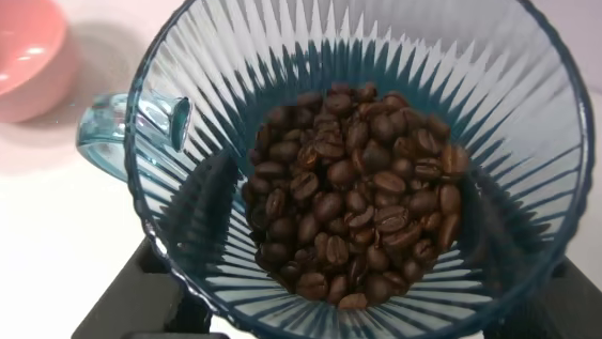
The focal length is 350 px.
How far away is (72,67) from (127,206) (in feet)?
0.495

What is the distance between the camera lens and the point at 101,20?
0.448m

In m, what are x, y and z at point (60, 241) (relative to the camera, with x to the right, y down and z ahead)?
(-0.222, 0.066, 0.322)

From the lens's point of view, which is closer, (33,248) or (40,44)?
(33,248)

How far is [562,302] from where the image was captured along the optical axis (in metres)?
0.077

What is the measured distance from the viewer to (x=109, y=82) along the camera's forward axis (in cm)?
40.4

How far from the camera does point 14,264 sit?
1.023 feet

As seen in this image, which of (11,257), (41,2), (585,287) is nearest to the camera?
(585,287)

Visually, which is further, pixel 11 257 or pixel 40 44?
pixel 40 44

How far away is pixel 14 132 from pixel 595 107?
2.153ft

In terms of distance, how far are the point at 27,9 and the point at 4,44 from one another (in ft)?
0.164

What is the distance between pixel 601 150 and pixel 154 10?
0.565 metres

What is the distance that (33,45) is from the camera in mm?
393

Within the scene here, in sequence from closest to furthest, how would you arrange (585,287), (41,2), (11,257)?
(585,287) → (11,257) → (41,2)

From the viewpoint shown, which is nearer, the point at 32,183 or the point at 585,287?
the point at 585,287

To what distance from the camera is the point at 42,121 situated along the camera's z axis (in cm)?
37.9

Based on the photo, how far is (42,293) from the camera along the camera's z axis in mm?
301

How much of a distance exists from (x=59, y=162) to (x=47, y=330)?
6.38 inches

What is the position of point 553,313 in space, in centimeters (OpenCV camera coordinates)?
(5.7, 3.3, 7.5)

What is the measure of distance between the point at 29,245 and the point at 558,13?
57.0 centimetres

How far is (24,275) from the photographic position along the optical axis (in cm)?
30.8

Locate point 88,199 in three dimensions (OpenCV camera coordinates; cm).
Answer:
(-20.7, 2.9, 34.1)

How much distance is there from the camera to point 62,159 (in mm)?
359
